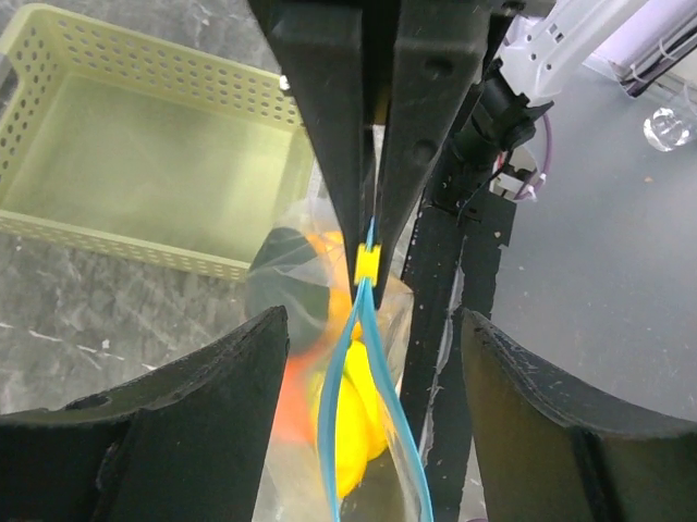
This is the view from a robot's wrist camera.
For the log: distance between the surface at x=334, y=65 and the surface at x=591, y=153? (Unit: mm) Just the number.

665

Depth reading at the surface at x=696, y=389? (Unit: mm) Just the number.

575

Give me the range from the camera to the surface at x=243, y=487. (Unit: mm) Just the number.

109

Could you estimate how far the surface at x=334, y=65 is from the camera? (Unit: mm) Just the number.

120

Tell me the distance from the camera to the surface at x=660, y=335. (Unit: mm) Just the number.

589

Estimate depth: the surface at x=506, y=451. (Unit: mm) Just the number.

87

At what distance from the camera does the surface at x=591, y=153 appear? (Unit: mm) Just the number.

666

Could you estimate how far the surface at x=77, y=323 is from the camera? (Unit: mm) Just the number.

453

